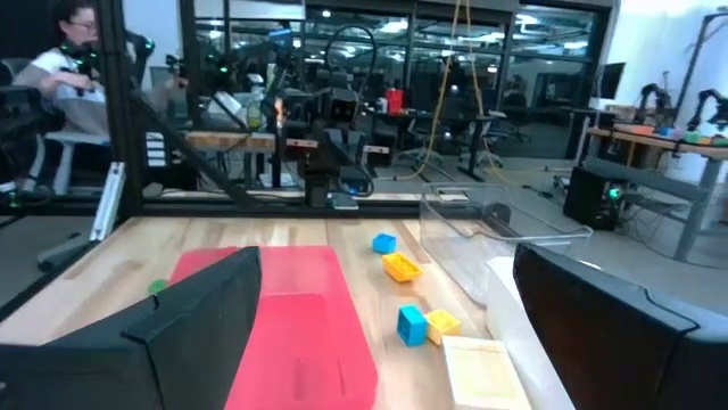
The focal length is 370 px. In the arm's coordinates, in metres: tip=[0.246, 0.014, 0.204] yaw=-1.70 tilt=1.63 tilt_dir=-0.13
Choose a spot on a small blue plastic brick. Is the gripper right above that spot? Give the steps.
Small blue plastic brick: at (411, 319)
Spot straight below the gripper: below the image
Offset right in the image ≈ 0.048 m
Offset up in the image ≈ 0.256 m
Image right, in the arm's axes = (cos(yaw), sin(yaw)) = (cos(-1.70), sin(-1.70)) = (-0.129, -0.992)
Image up, in the arm's axes = (-sin(yaw), cos(yaw)) = (0.992, -0.129)
Move = offset right * image right + offset up * image up = 0.048 * (-0.129, -0.992) + 0.256 * (0.992, -0.129) = (0.248, -0.081) m
Goal = tip + move = (0.246, 0.014) + (0.248, -0.081) = (0.494, -0.067) m
Length of the move = sqrt(0.248^2 + (-0.081)^2) = 0.261 m
Lined up (within 0.02 m)? 0.261 >= 0.02, so no
